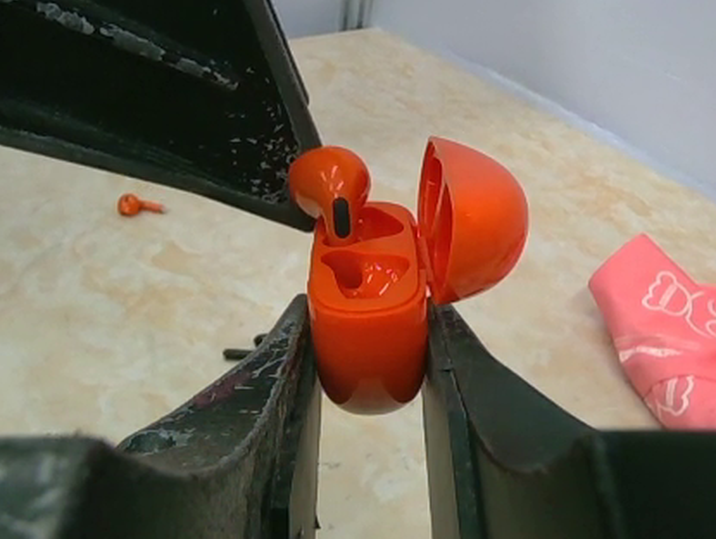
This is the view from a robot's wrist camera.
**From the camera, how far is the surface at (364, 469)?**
~35 centimeters

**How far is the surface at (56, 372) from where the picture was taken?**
~38 centimeters

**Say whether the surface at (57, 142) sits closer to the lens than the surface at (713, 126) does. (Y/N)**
Y

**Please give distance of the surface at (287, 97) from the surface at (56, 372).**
~30 centimeters

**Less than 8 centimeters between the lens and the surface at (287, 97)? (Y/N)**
N

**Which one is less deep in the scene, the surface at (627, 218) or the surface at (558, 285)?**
the surface at (558, 285)

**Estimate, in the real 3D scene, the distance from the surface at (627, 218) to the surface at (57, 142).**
~54 centimeters

